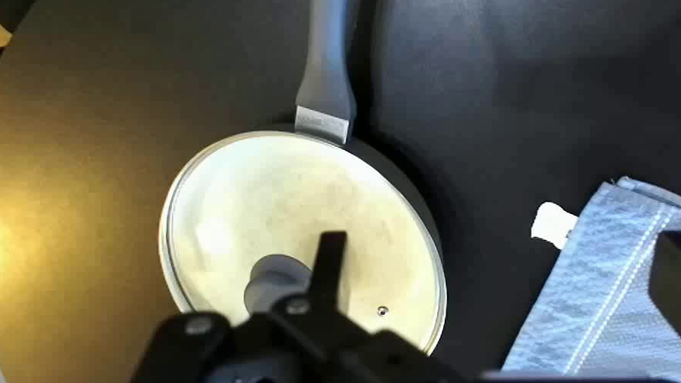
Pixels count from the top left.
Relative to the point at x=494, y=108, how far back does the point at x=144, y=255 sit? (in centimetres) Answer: 18.3
